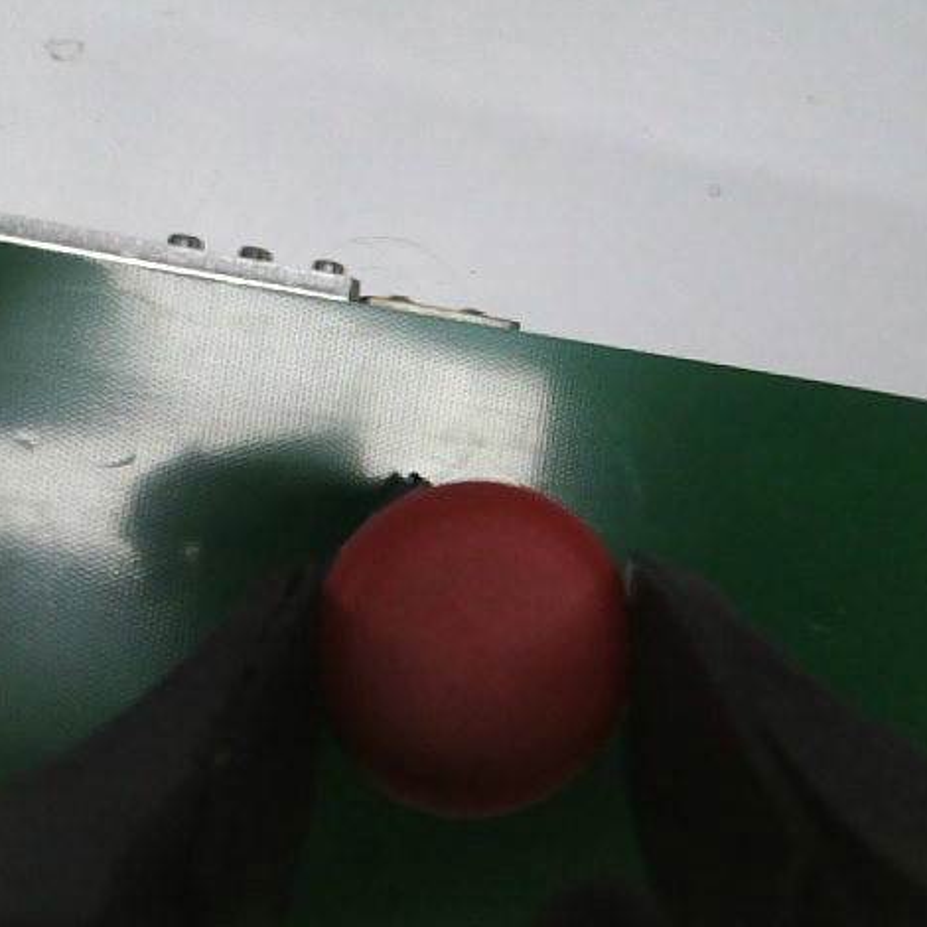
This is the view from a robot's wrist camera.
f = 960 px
Query: Does the red button fit in 1 cm of space side to side?
Result: No
Query: From this vantage point, how far off is the red button in cm? A rough figure will do.
Result: 11
